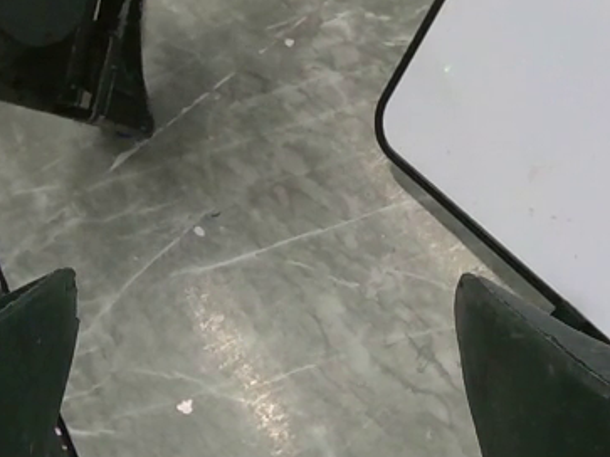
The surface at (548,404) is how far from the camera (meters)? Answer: It's 0.098 m away.
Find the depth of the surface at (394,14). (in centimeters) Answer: Approximately 42.8 cm.
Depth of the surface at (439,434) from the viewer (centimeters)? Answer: Roughly 33.5 cm from the viewpoint.
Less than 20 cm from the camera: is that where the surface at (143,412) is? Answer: No
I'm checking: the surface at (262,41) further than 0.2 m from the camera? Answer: Yes
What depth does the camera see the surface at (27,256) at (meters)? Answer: 0.452 m.
